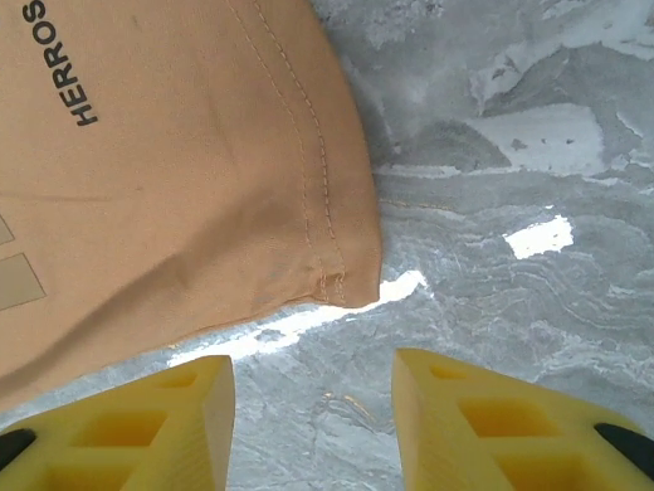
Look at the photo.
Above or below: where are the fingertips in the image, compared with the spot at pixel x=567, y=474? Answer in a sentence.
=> In the image, the fingertips are above the spot at pixel x=567, y=474.
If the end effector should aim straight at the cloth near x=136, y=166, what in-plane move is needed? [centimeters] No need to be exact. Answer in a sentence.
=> The sideways and vertical offset from the gripper's axis to the cloth is 5 cm to the left and 1 cm up.
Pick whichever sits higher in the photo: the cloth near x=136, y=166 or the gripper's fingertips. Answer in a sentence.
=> In the photo, the cloth near x=136, y=166 appears higher than the gripper's fingertips.
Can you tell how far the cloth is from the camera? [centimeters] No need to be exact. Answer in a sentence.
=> The cloth has a depth from the camera of 15 cm.
